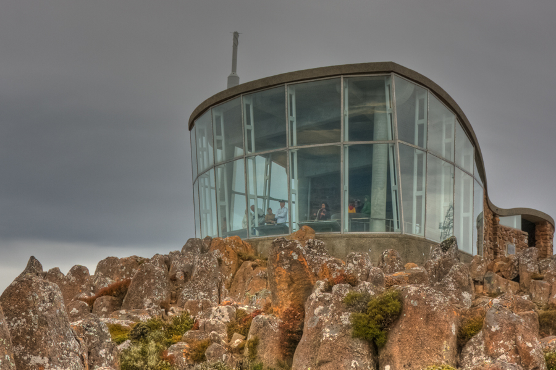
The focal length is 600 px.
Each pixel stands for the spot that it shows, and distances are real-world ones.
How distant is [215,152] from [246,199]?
382 cm

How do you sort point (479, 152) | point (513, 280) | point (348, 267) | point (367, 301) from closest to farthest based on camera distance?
point (367, 301)
point (348, 267)
point (513, 280)
point (479, 152)

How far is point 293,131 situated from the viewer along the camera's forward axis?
30140 millimetres

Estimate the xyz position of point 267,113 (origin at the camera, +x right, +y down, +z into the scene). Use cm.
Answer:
(-53, -367, 3114)

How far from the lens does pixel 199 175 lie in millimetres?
35499

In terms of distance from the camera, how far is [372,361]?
14251 millimetres

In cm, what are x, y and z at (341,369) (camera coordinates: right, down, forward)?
(150, 431, 1404)

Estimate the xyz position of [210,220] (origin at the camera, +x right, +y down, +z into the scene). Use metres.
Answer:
(-3.86, 2.03, 34.55)

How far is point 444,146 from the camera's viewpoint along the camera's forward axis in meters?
32.6

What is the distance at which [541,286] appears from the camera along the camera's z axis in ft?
86.2

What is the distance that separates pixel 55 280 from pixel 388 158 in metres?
16.5

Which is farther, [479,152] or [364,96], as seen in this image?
[479,152]

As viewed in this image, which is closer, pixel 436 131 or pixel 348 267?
pixel 348 267

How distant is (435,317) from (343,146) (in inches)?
634

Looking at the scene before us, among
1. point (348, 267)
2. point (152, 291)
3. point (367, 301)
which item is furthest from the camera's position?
point (152, 291)

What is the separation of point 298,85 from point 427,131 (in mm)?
6928

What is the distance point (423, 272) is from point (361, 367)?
6242 millimetres

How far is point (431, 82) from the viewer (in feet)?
103

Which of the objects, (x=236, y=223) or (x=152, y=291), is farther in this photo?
(x=236, y=223)

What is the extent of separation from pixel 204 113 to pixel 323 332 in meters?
22.2

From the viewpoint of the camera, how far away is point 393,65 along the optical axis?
29.2 metres

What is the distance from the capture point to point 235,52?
129 ft

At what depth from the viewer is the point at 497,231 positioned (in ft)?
140
